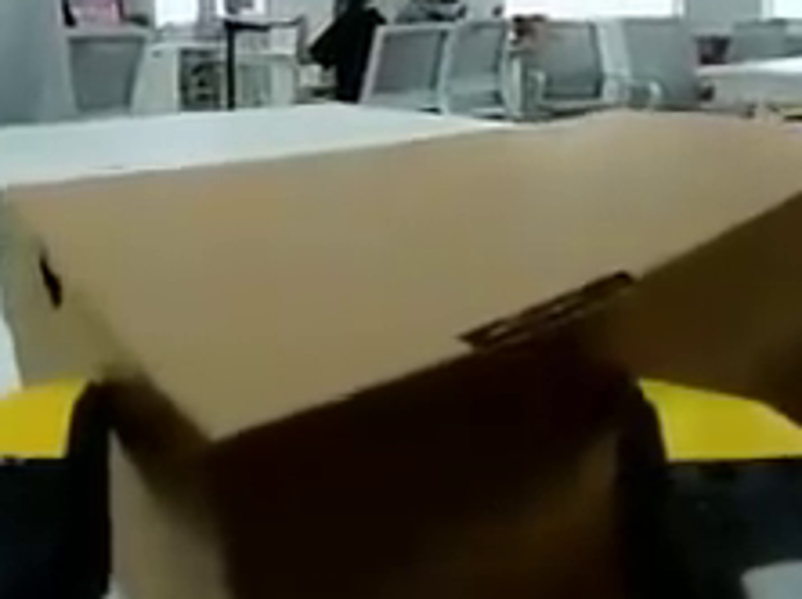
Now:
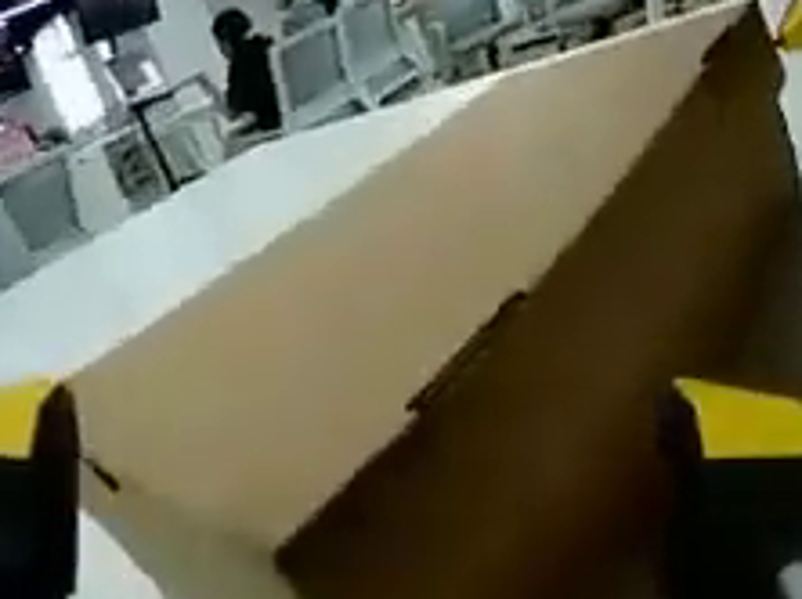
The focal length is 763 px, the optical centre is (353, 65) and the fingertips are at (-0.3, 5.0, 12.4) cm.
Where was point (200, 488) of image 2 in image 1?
[152, 330]
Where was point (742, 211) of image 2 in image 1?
out of view
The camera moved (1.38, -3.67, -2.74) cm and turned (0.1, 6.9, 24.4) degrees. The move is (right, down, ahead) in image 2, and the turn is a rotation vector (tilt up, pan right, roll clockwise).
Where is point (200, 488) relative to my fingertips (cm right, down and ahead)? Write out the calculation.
Same point in image 1: (152, 330)
Lens distortion: too large to triangulate
Depth by eye ≈ 14.1 cm
Right of the camera ≈ -3.2 cm
Down from the camera ≈ 9.0 cm
Offset = (right, down, depth) - fingertips = (-3.2, 9.0, 14.1) - (-0.3, 5.0, 12.4) = (-2.9, 4.0, 1.7) cm
If I closed now, would that point be between the fingertips? no
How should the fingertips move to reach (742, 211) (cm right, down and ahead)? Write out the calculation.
Same point in image 1: out of view, so can't triangulate
Depth by eye ≈ 26.0 cm
Right of the camera ≈ 14.8 cm
Down from the camera ≈ 5.6 cm
Offset = (right, down, depth) - fingertips = (14.8, 5.6, 26.0) - (-0.3, 5.0, 12.4) = (15.1, 0.6, 13.6) cm
If I closed now, would that point be between the fingertips? no
